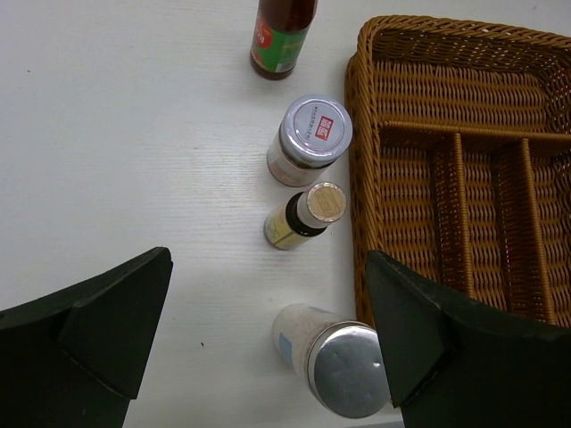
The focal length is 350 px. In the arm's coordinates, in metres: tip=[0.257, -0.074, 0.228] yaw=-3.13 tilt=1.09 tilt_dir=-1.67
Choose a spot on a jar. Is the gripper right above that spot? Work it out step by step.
Jar: at (332, 351)
Spot straight below the gripper: (230, 274)
Offset right in the image ~ 0.055 m
Offset up in the image ~ -0.053 m
Image right, in the arm's axes = (cos(yaw), sin(yaw)) = (cos(-3.13), sin(-3.13)) = (-1.000, -0.012)
Image up, in the arm's axes = (-sin(yaw), cos(yaw)) = (0.012, -1.000)
Move = offset right * image right + offset up * image up = 0.055 * (-1.000, -0.012) + (-0.053) * (0.012, -1.000) = (-0.056, 0.052) m
Target = tip + move = (0.257, -0.074) + (-0.056, 0.052) = (0.201, -0.022) m
Length of the move = sqrt((-0.056)**2 + 0.052**2) = 0.076 m
Lined up (within 0.02 m)? 0.076 >= 0.02, so no
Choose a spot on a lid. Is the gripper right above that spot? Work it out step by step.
Lid: at (316, 129)
Spot straight below the gripper: (230, 274)
Offset right in the image ~ 0.061 m
Offset up in the image ~ 0.118 m
Image right, in the arm's axes = (cos(yaw), sin(yaw)) = (cos(-3.13), sin(-3.13)) = (-1.000, -0.012)
Image up, in the arm's axes = (-sin(yaw), cos(yaw)) = (0.012, -1.000)
Move = offset right * image right + offset up * image up = 0.061 * (-1.000, -0.012) + 0.118 * (0.012, -1.000) = (-0.060, -0.119) m
Target = tip + move = (0.257, -0.074) + (-0.060, -0.119) = (0.197, -0.193) m
Length of the move = sqrt((-0.060)**2 + (-0.119)**2) = 0.133 m
Lined up (within 0.02 m)? 0.133 >= 0.02, so no
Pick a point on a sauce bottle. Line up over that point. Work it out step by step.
Sauce bottle: at (284, 20)
Spot straight below the gripper: (230, 274)
Offset right in the image ~ 0.033 m
Offset up in the image ~ 0.218 m
Image right, in the arm's axes = (cos(yaw), sin(yaw)) = (cos(-3.13), sin(-3.13)) = (-1.000, -0.012)
Image up, in the arm's axes = (-sin(yaw), cos(yaw)) = (0.012, -1.000)
Move = offset right * image right + offset up * image up = 0.033 * (-1.000, -0.012) + 0.218 * (0.012, -1.000) = (-0.030, -0.218) m
Target = tip + move = (0.257, -0.074) + (-0.030, -0.218) = (0.227, -0.292) m
Length of the move = sqrt((-0.030)**2 + (-0.218)**2) = 0.220 m
Lined up to begin with (within 0.02 m)? 0.220 >= 0.02, so no
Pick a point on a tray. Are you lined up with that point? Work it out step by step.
Tray: at (459, 104)
Spot straight below the gripper: (230, 274)
Offset right in the image ~ 0.274 m
Offset up in the image ~ 0.210 m
Image right, in the arm's axes = (cos(yaw), sin(yaw)) = (cos(-3.13), sin(-3.13)) = (-1.000, -0.012)
Image up, in the arm's axes = (-sin(yaw), cos(yaw)) = (0.012, -1.000)
Move = offset right * image right + offset up * image up = 0.274 * (-1.000, -0.012) + 0.210 * (0.012, -1.000) = (-0.271, -0.213) m
Target = tip + move = (0.257, -0.074) + (-0.271, -0.213) = (-0.014, -0.287) m
Length of the move = sqrt((-0.271)**2 + (-0.213)**2) = 0.345 m
Lined up (within 0.02 m)? 0.345 >= 0.02, so no
